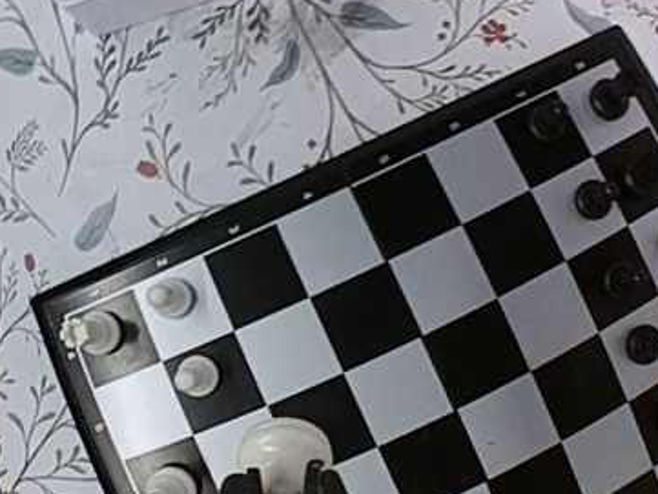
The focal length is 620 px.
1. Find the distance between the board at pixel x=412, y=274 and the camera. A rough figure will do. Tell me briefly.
The depth of the board at pixel x=412, y=274 is 24 centimeters.
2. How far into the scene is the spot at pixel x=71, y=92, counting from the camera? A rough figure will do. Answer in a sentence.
Looking through the camera, the spot at pixel x=71, y=92 is about 27 centimeters away.
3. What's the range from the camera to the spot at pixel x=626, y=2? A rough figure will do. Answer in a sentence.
The distance between the lens and the spot at pixel x=626, y=2 is 26 centimeters.
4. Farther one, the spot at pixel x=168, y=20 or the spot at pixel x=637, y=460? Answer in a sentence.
Of the spot at pixel x=168, y=20 and the spot at pixel x=637, y=460, the more remote from the camera is the spot at pixel x=168, y=20.
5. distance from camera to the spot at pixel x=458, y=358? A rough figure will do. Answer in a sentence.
Relative to the camera, the spot at pixel x=458, y=358 sits at a depth of 23 centimeters.
